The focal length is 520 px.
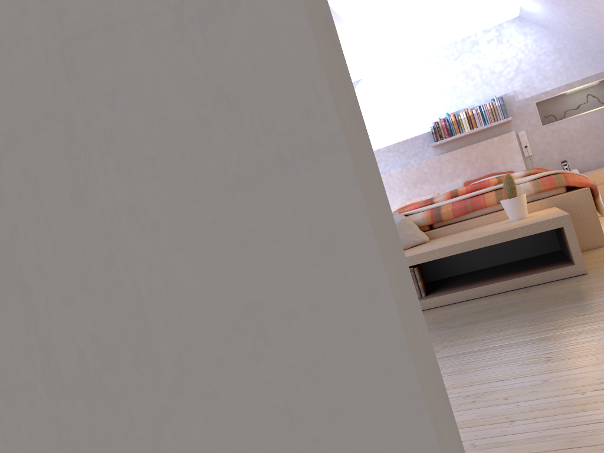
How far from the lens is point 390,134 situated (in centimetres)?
644

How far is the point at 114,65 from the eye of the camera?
1039 mm

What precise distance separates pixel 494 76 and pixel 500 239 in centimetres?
395

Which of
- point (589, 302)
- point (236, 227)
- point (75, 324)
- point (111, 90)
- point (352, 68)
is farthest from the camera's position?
point (352, 68)

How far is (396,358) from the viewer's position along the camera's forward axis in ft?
2.95

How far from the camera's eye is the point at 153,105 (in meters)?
1.02

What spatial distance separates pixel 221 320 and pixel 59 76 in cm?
61

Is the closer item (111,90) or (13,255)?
(111,90)

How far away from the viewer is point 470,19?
19.7 feet

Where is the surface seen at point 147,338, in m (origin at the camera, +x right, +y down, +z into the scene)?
(-0.32, 0.23, 1.07)

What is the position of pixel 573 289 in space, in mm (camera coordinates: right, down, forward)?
(1217, 282, 2348)

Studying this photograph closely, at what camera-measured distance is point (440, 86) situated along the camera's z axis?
6193 millimetres

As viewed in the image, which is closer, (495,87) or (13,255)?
(13,255)

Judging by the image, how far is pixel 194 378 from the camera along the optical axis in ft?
3.42

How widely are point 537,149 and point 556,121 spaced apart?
354mm

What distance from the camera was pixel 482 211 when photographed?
3.41m

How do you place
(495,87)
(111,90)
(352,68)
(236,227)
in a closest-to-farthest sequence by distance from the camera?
(236,227), (111,90), (495,87), (352,68)

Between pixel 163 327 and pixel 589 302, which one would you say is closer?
pixel 163 327

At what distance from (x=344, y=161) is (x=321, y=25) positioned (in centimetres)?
28

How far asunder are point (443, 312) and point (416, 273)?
33 cm

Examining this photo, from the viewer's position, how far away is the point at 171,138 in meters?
1.01

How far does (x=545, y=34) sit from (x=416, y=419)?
19.7ft

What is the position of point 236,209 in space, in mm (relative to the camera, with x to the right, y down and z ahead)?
(-123, -31, 978)
